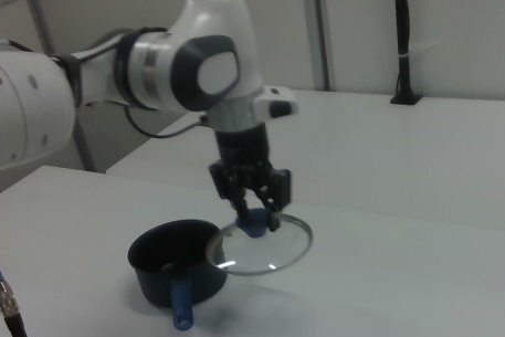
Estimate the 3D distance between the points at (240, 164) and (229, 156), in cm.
1.9
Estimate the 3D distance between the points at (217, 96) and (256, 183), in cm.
17.7
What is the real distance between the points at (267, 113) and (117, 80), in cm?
20.4
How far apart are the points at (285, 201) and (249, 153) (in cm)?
9.6
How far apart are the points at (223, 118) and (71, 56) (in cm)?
21.0
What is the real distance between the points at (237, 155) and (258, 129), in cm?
4.7
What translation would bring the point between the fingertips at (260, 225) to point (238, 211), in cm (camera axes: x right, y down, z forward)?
-3.4, -2.2, -0.5
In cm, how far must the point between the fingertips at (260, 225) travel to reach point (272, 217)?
4.4
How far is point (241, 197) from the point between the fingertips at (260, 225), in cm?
5.4
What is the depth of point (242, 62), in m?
0.884
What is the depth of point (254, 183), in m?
0.985
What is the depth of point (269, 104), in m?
0.924
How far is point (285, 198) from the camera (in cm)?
100.1
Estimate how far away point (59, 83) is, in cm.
65.3
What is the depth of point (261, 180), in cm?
98.3
